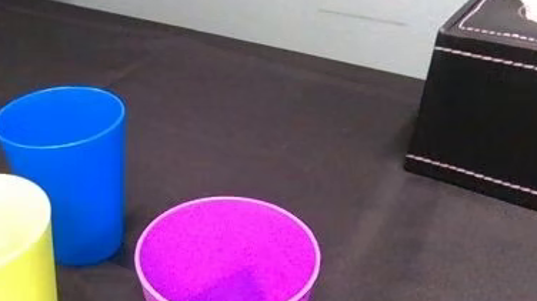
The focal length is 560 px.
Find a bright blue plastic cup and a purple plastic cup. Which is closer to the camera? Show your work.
Bright blue plastic cup: at (66, 166), depth ≈ 26.1 cm
Purple plastic cup: at (224, 263), depth ≈ 23.4 cm
Comparison: 23.4 < 26.1
Answer: purple plastic cup
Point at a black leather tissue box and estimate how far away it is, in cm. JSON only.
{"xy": [533, 116], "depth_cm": 31.2}
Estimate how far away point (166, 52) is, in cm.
54.5
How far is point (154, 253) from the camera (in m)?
0.212
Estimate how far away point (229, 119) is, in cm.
43.7
